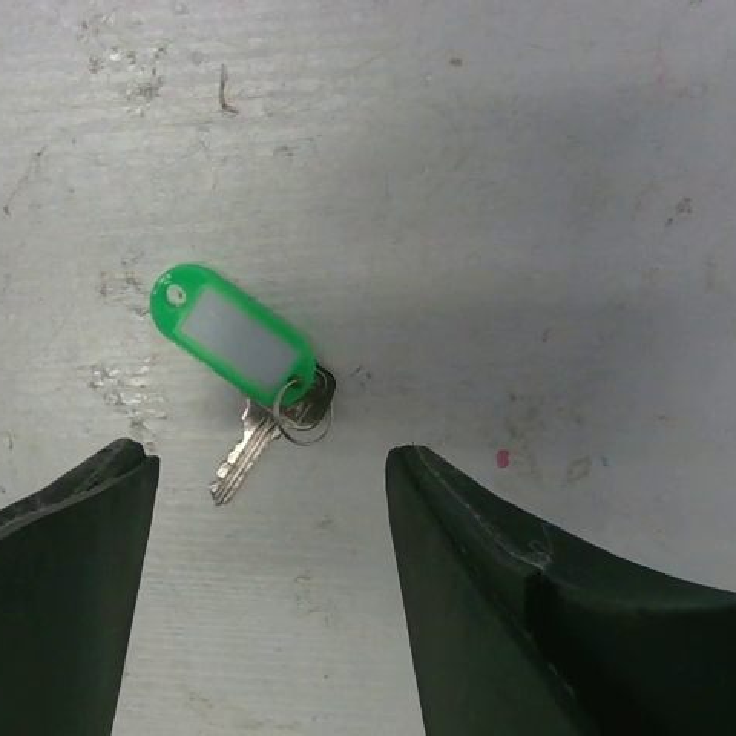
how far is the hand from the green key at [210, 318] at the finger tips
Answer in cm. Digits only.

4.5

